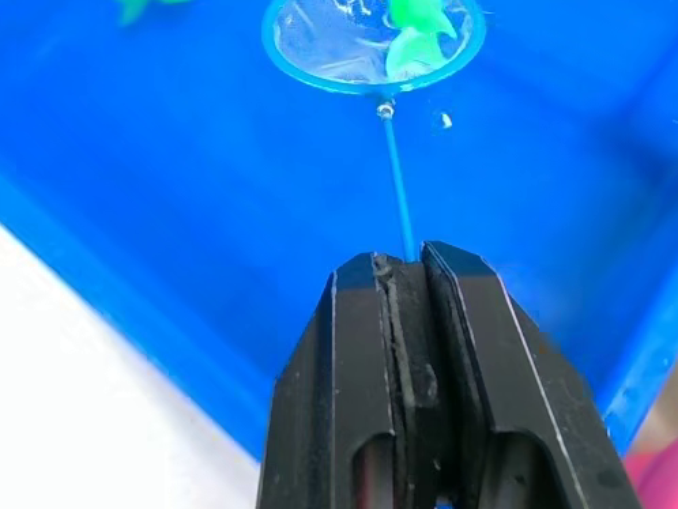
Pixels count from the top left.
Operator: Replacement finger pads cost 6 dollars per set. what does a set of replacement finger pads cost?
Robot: A set costs 6 dollars.
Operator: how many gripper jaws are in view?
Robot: There are two gripper jaws in view.
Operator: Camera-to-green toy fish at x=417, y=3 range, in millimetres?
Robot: The camera is 189 millimeters from the green toy fish at x=417, y=3.
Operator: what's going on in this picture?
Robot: A black gripper is holding a small blue hand net with something green in it over a bright blue tray.
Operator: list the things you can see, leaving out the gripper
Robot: A blue tray, a small round net with a blue handle, bright green toy-like pieces, a white surface and a bit of something pink.
